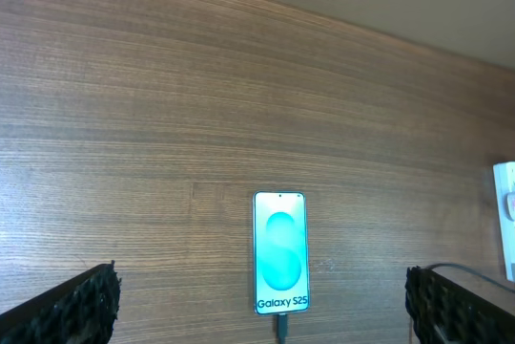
The phone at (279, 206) is on the left or the right of the end effector?
=> Right
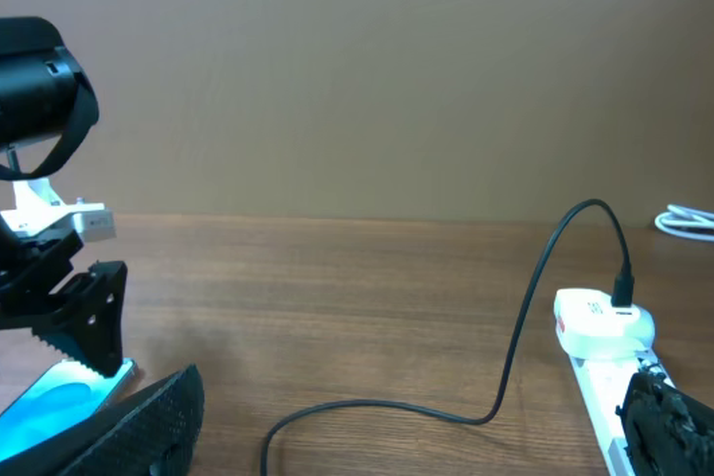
The phone is on the left or the right of the end effector?
=> Left
